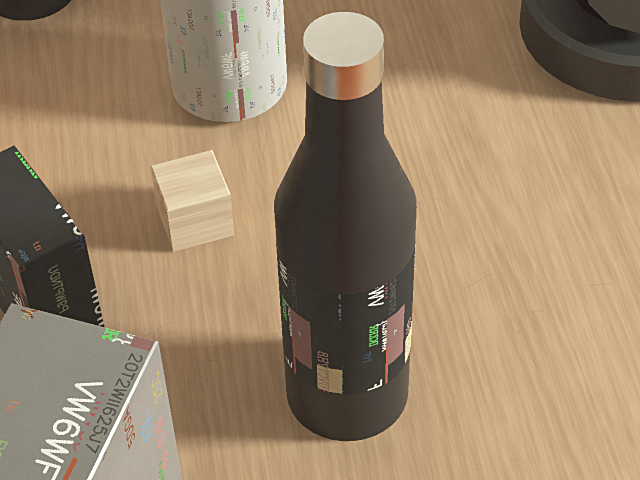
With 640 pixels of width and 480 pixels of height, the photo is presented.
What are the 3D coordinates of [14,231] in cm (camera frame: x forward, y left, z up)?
(68.4, 14.1, 0.4)

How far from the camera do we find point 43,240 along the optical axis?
68.0 cm

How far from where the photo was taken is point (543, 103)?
33.62 inches

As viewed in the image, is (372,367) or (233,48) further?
(233,48)

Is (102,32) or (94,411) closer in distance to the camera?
(94,411)

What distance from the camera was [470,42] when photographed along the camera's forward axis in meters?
0.888

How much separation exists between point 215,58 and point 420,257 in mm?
155

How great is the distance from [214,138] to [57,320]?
1.054 ft

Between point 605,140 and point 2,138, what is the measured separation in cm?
34.1

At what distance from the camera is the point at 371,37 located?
55.3 cm

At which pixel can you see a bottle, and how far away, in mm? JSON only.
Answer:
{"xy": [345, 243], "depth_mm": 601}

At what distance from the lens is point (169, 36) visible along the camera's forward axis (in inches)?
32.01

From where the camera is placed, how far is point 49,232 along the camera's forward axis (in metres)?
0.683

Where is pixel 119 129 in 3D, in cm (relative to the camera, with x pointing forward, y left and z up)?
(84.7, 11.4, 6.3)

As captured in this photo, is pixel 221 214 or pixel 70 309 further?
pixel 221 214

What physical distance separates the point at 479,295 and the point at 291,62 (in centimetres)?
20.2

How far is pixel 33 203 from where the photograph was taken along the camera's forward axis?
27.36 inches

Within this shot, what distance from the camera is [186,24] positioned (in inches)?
31.15
